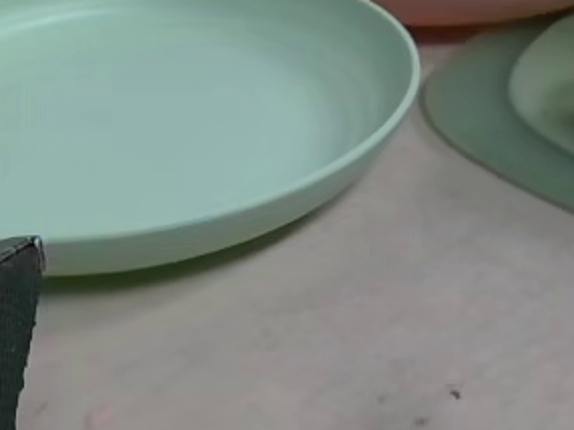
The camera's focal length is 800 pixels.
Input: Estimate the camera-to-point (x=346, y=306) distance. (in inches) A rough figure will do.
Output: 7 inches
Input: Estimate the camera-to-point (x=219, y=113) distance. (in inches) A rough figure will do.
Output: 10 inches
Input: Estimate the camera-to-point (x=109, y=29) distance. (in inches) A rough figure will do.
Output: 12 inches
